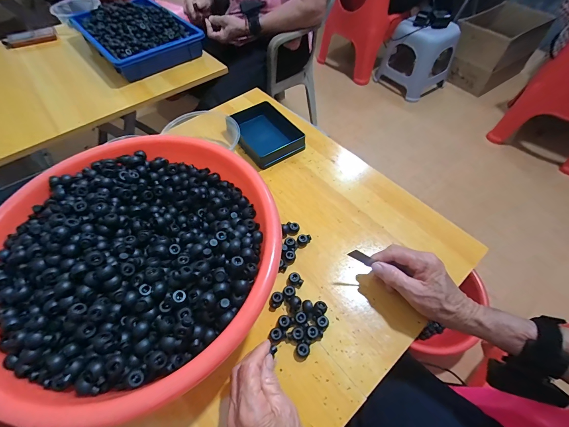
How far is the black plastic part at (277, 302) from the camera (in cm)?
38.7
